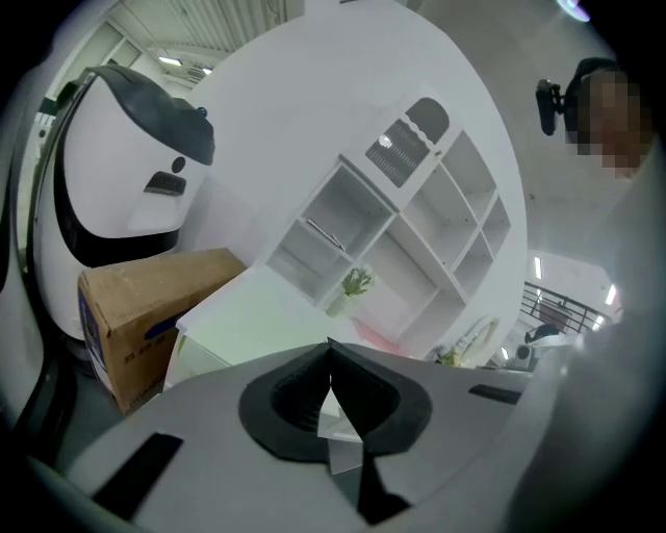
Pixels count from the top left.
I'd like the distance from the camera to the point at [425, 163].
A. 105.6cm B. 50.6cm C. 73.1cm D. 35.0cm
B. 50.6cm
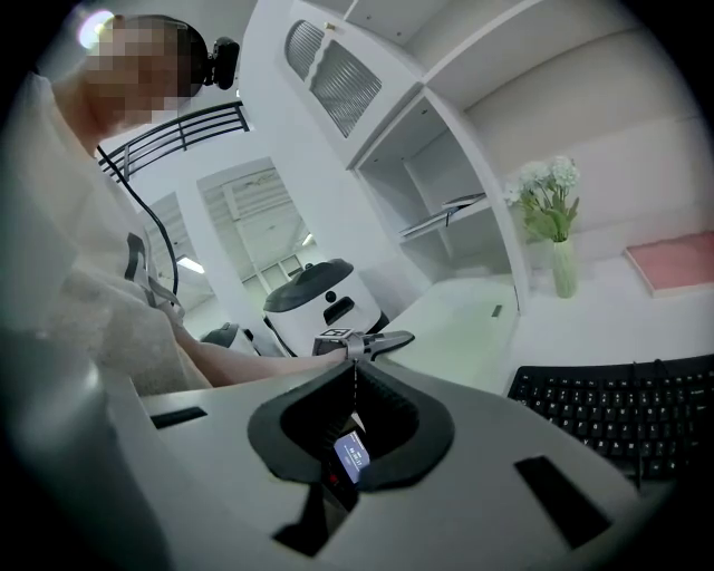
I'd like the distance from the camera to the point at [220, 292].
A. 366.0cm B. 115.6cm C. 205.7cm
B. 115.6cm
